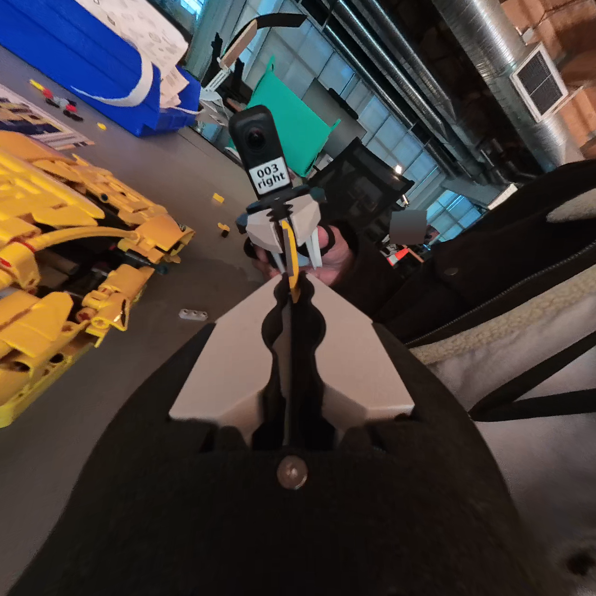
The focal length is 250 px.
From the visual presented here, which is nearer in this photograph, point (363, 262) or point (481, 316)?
point (481, 316)

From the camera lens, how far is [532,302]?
0.234m

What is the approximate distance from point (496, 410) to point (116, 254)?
1.080 feet

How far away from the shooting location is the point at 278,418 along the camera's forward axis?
0.195m

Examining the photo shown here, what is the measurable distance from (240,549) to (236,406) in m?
0.029

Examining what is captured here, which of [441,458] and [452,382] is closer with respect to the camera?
[441,458]

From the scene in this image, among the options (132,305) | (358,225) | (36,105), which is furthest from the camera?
(358,225)

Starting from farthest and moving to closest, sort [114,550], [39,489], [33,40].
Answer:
[33,40]
[39,489]
[114,550]

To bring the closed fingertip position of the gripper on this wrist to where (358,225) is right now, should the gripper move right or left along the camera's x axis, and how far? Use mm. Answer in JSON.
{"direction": "right", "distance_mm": 290}

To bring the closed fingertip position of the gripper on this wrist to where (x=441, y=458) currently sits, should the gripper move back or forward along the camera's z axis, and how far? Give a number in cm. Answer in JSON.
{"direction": "back", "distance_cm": 9.7}

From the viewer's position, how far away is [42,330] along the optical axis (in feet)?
0.323

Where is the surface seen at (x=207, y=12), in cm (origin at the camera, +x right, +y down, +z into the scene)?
(-169.4, -536.2, 469.7)

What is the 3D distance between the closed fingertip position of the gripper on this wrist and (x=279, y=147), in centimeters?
18.0

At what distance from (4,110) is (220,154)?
0.434 m

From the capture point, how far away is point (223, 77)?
4.211 ft

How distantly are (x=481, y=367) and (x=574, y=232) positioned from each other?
0.510 ft

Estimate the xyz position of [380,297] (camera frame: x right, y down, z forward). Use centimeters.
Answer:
(11.3, -0.1, 34.1)

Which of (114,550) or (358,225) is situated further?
(358,225)

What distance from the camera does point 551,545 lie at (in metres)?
0.167

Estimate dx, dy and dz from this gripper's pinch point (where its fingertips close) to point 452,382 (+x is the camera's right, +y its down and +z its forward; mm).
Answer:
(167, 106, 117)

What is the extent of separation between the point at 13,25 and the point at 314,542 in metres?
0.592

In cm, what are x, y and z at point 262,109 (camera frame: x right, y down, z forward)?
(-3.3, -17.7, 23.5)

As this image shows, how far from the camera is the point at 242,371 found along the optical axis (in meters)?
0.076

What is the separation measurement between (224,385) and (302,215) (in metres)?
0.143

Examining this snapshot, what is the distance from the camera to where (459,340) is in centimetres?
26.7

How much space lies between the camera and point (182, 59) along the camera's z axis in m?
4.590

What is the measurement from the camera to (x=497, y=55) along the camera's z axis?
263.1 centimetres
